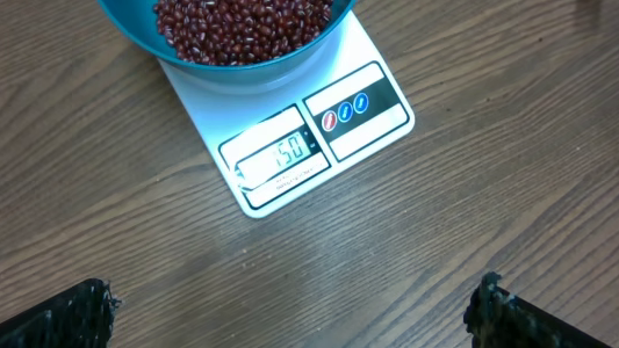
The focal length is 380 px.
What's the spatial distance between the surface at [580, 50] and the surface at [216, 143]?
I'd say 12.8 in.
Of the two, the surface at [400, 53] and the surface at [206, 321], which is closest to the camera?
Should be the surface at [206, 321].
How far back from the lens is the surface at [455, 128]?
Roughly 12.5 in from the viewpoint.
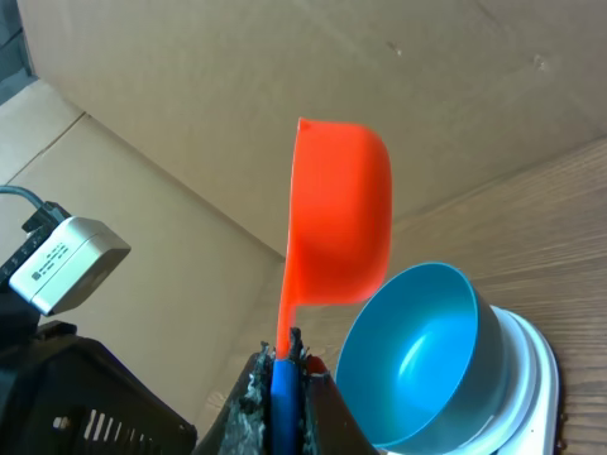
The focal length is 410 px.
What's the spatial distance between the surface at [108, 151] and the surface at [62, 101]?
I'd say 6.5 in.
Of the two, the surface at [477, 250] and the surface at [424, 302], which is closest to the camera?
Should be the surface at [424, 302].
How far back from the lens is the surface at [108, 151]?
Roughly 39.2 in from the viewpoint.
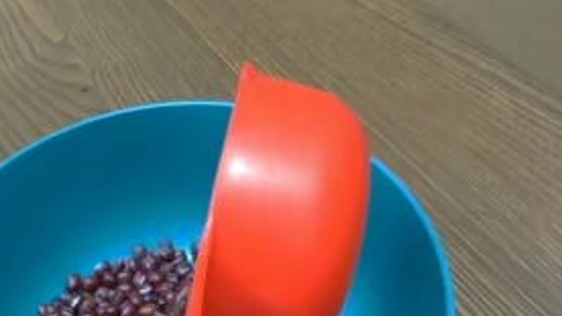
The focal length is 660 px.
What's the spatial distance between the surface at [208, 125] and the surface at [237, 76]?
I'd say 7.8 in.
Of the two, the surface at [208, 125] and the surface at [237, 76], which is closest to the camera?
Should be the surface at [208, 125].
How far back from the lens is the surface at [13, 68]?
Roughly 18.3 in from the viewpoint.
